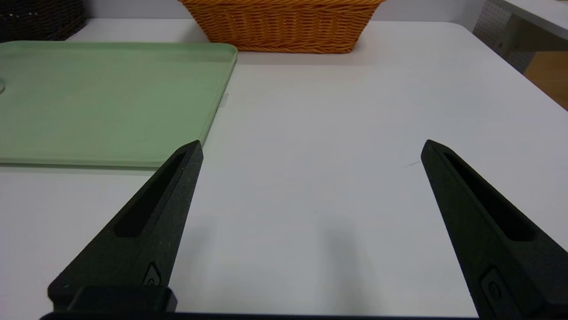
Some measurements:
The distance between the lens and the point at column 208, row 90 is 359 mm.
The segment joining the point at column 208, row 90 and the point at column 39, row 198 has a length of 202 mm.
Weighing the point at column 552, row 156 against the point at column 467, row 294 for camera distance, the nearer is the point at column 467, row 294.
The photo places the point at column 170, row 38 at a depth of 500 mm.
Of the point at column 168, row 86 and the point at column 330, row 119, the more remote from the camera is the point at column 168, row 86.
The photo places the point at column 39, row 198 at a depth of 237 mm.
